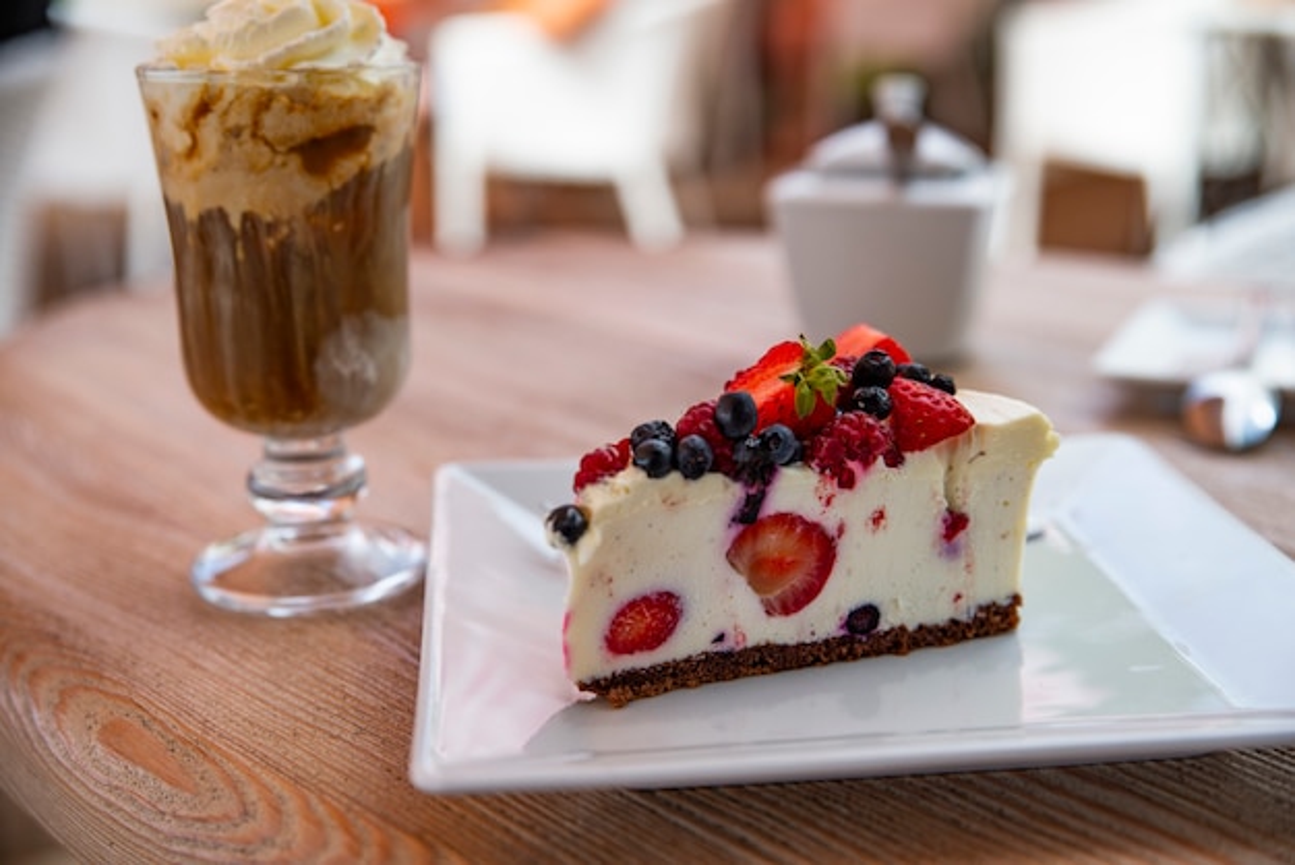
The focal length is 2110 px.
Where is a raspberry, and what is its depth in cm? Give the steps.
Pixel: (851, 448)
Edge pixels: (807, 462), (888, 433)
Span in the image = sqrt((888 - 807)^2 + (462 - 433)^2) = 86 px
Actual span ≈ 2.0 cm
Distance from the camera = focal length * actual span / span in the image = 2110 * 2.0 / 86 = 49.1 cm
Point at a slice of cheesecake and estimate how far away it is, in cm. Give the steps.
Pixel: (797, 524)
Edge pixels: (569, 594), (1053, 445)
Span in the image = sqrt((1053 - 569)^2 + (594 - 445)^2) = 506 px
Actual span ≈ 11.8 cm
Distance from the camera = focal length * actual span / span in the image = 2110 * 11.8 / 506 = 49.2 cm
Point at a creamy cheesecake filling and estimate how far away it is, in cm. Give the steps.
Pixel: (874, 528)
Edge pixels: (571, 594), (1027, 499)
Span in the image = sqrt((1027 - 571)^2 + (594 - 499)^2) = 466 px
Actual span ≈ 10.9 cm
Distance from the camera = focal length * actual span / span in the image = 2110 * 10.9 / 466 = 49.4 cm
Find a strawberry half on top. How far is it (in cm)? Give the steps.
Pixel: (807, 377)
Edge pixels: (756, 404), (890, 338)
Span in the image = sqrt((890 - 756)^2 + (404 - 338)^2) = 149 px
Actual span ≈ 3.5 cm
Distance from the camera = focal length * actual span / span in the image = 2110 * 3.5 / 149 = 49.6 cm
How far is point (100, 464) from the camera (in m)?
0.644
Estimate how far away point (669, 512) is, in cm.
47.9
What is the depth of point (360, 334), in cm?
54.7
